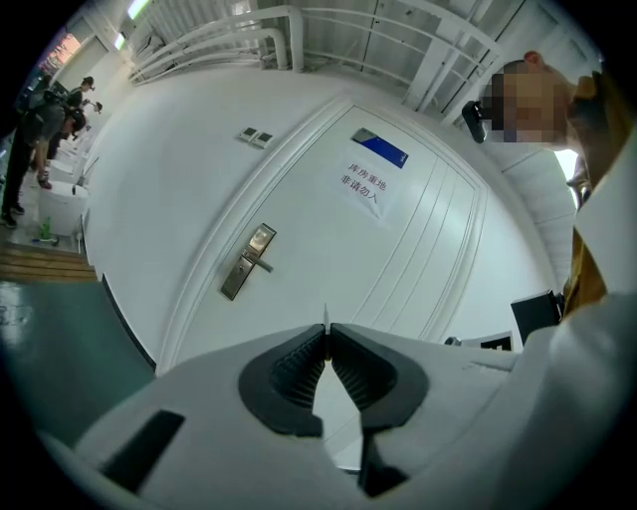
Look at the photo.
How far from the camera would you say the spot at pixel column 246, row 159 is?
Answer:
Looks like 0.595 metres.
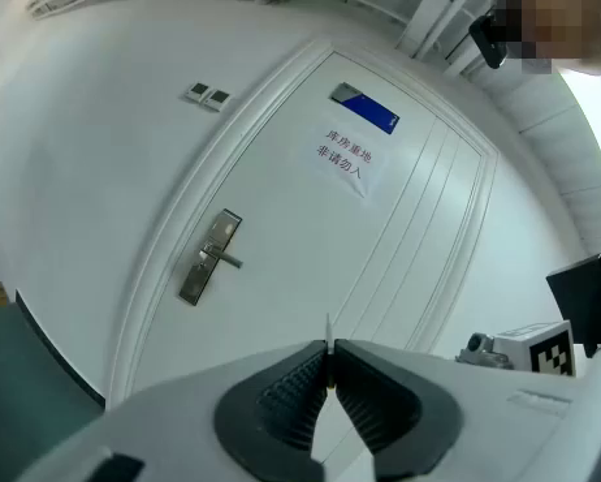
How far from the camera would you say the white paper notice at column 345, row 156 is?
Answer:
Looks like 0.663 metres.
